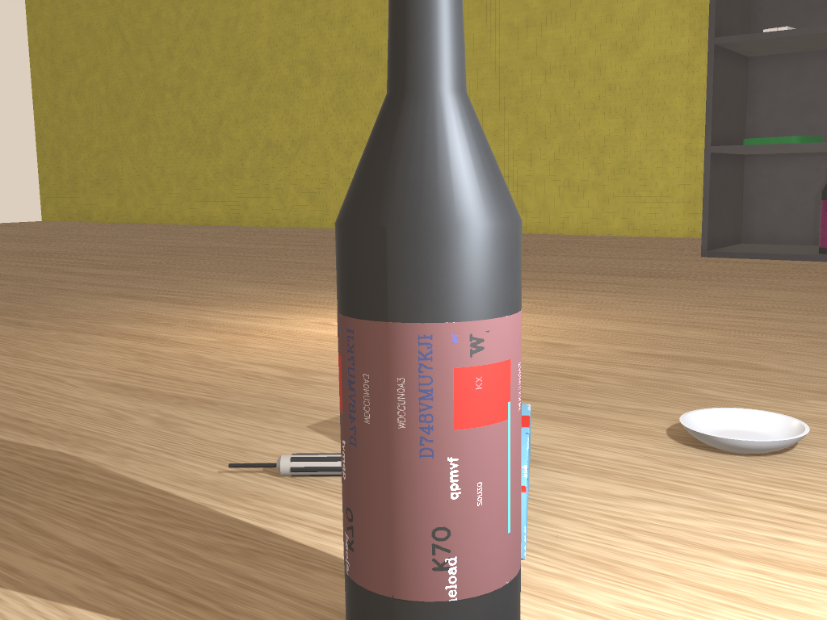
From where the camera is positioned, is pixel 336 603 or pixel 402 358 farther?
pixel 336 603

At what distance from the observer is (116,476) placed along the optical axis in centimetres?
61.3

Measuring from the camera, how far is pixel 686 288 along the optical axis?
160.5 cm

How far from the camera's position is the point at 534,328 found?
119.5 cm

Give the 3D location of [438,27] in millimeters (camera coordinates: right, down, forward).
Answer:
(9, -107, 331)

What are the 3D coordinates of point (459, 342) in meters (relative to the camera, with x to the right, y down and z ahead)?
(0.017, 0.012, 0.327)

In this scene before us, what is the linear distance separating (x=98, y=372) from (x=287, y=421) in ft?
1.04

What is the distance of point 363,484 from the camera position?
1.133 feet

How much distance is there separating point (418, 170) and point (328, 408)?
19.44 inches

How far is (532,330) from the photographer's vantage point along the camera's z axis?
3.879 feet

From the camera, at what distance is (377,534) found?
1.126 feet

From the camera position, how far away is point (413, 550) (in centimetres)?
33.8

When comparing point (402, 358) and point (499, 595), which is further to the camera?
point (499, 595)

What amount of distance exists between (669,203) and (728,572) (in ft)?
8.75

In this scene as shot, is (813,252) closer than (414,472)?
No

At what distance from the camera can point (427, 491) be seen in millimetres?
334
